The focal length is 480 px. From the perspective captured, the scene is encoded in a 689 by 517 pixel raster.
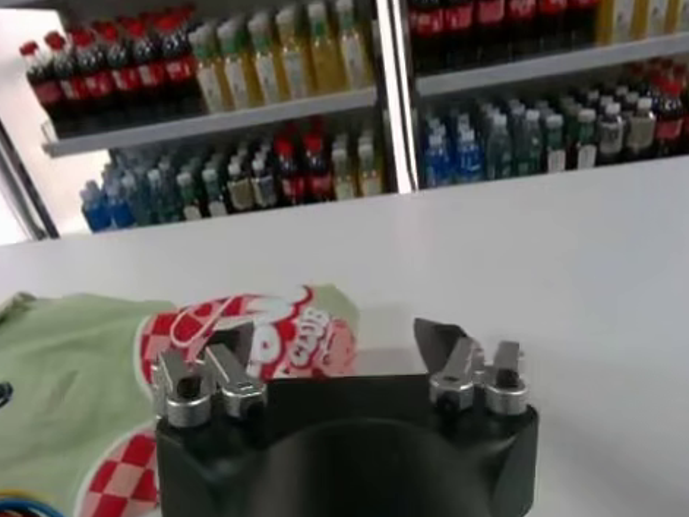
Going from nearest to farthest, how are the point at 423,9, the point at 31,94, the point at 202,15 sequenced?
the point at 423,9 → the point at 202,15 → the point at 31,94

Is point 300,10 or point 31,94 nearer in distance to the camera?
point 300,10

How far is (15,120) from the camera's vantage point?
1.88 metres

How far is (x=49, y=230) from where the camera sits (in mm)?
1305

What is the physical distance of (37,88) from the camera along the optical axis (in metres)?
1.19

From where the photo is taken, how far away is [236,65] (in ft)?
3.81

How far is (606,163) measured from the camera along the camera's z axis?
1219 millimetres

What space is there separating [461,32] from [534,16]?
0.17m

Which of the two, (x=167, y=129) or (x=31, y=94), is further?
(x=31, y=94)

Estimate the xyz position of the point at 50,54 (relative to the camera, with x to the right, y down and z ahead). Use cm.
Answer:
(-73.0, -50.4, 118.2)

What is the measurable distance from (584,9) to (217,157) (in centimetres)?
100.5

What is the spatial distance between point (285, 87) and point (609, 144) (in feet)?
2.68

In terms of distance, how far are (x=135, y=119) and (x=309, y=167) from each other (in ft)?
1.52

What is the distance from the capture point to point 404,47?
103.3cm

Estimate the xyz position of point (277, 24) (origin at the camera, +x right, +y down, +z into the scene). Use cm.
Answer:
(-16.8, -58.2, 118.7)

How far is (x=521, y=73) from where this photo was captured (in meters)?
1.12

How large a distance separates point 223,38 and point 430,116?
605 mm

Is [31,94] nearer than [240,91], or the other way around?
[240,91]

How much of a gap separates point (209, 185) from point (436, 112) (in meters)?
0.68

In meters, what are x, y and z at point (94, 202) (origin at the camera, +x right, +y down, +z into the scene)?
(-0.698, -0.155, 1.334)

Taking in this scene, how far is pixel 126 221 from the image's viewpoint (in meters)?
1.36

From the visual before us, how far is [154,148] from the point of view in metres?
1.49

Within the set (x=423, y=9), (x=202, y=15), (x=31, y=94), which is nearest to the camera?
(x=423, y=9)
